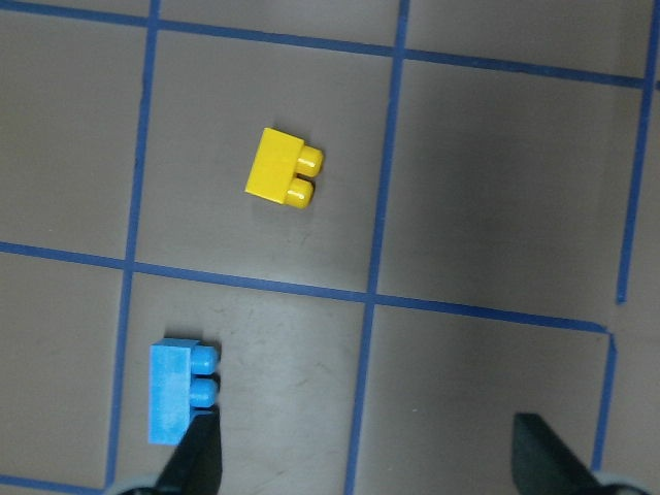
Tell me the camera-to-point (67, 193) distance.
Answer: 473 mm
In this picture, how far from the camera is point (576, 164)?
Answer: 465 mm
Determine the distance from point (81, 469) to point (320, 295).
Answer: 302 mm
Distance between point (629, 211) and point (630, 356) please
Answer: 143 mm
